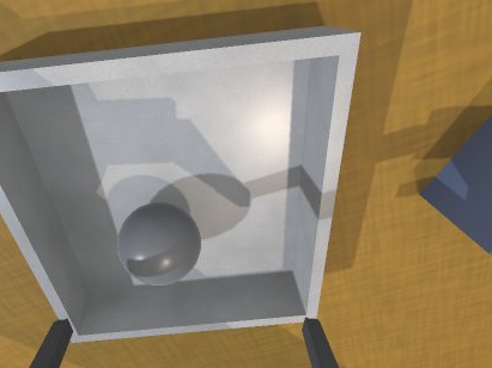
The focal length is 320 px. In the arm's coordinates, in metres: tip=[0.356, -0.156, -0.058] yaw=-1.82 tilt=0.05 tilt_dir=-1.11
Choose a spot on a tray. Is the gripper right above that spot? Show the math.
Tray: pixel (172, 149)
Where the gripper would land: (187, 272)
Offset right in the picture ≈ -0.006 m
Offset up in the picture ≈ 0.050 m
Picture right, in the arm's axes = (cos(yaw), sin(yaw)) = (cos(-1.82), sin(-1.82)) = (-0.247, -0.969)
Picture up, in the arm's axes = (-sin(yaw), cos(yaw)) = (0.969, -0.247)
Move = offset right * picture right + offset up * picture up = -0.006 * (-0.247, -0.969) + 0.050 * (0.969, -0.247) = (0.050, -0.007) m
Target = tip + move = (0.356, -0.156) + (0.050, -0.007) = (0.406, -0.163) m
Distance to move = sqrt(0.050^2 + (-0.007)^2) = 0.050 m
Lined up (within 0.02 m)? 0.050 >= 0.02, so no
